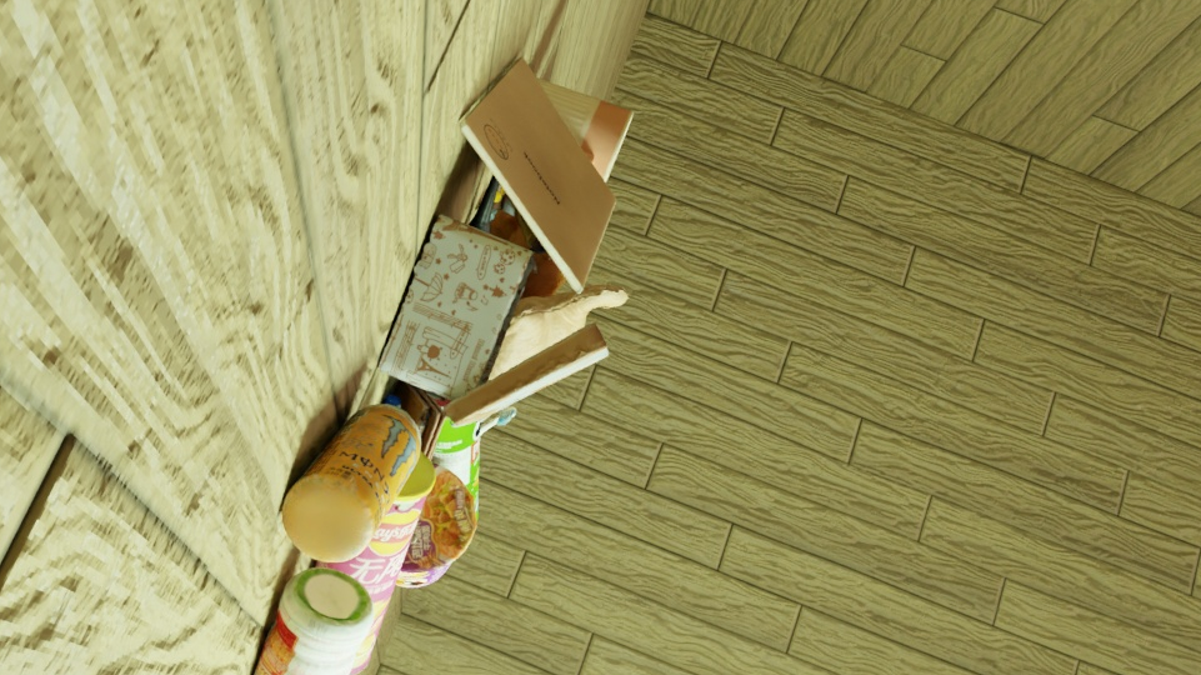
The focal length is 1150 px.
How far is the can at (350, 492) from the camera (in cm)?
74.9
